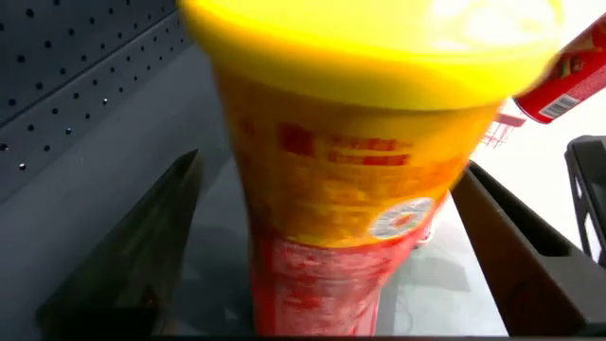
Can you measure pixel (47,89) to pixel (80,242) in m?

0.144 meters

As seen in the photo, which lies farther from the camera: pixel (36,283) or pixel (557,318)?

pixel (36,283)

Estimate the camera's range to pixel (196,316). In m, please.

0.216 meters

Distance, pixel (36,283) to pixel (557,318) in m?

0.305 meters

